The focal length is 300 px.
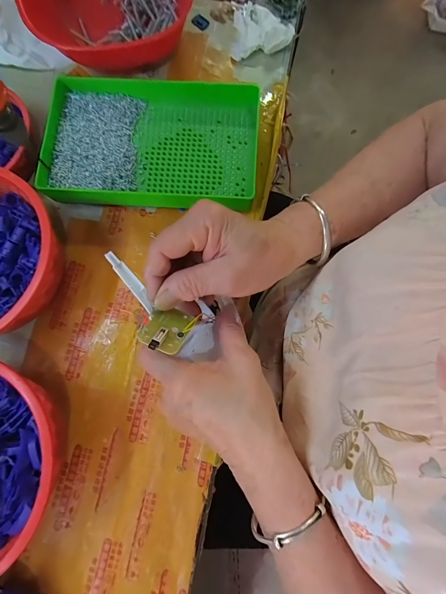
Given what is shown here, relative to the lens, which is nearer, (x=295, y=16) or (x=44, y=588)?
(x=44, y=588)

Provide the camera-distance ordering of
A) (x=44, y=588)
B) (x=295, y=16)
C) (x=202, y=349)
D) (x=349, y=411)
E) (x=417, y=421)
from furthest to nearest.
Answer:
(x=295, y=16), (x=44, y=588), (x=202, y=349), (x=349, y=411), (x=417, y=421)

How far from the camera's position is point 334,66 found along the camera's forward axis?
1232 mm

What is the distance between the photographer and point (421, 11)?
1.15m

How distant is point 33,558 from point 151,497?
131mm

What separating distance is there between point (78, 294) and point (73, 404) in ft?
0.40

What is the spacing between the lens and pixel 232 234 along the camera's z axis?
21.1cm

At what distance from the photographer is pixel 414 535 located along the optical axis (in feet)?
0.49

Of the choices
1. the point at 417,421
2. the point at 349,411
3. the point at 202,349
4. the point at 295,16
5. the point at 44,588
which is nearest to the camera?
the point at 417,421

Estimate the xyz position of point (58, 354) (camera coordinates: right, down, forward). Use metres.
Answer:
(-0.182, 0.064, 0.329)

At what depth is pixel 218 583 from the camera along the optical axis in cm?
54.7

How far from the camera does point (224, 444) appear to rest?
211mm

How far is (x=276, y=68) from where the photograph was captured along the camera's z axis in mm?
393

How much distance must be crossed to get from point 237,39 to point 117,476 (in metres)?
0.54

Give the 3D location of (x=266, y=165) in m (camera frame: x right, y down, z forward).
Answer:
(0.054, -0.162, 0.364)

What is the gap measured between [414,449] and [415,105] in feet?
5.55

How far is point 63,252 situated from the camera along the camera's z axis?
35.0 centimetres

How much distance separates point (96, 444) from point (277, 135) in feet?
1.34

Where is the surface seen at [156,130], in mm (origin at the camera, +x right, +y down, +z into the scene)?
(-82, -206, 365)

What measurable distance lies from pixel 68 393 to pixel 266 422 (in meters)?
0.23

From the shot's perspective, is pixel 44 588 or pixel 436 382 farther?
pixel 44 588

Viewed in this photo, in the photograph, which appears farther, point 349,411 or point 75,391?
point 75,391

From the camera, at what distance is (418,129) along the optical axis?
10.96 inches
